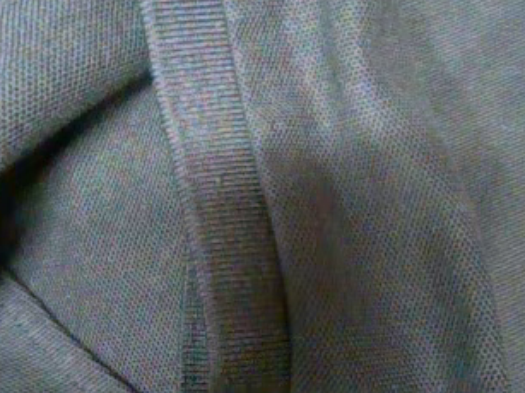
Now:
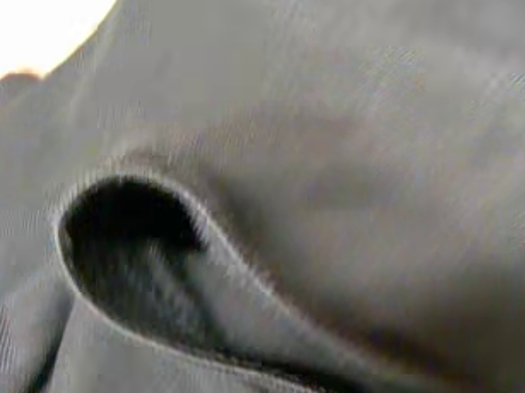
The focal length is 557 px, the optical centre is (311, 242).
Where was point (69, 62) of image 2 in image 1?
out of view
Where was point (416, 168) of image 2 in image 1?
out of view
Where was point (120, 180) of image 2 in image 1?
out of view
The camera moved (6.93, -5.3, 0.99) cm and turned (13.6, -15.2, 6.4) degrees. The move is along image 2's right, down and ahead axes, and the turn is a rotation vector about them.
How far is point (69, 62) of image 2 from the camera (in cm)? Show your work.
Match in image 1: out of view, so can't triangulate
Depth ≈ 16.1 cm
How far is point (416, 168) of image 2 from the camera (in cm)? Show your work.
Match in image 1: out of view, so can't triangulate
Depth ≈ 11.9 cm
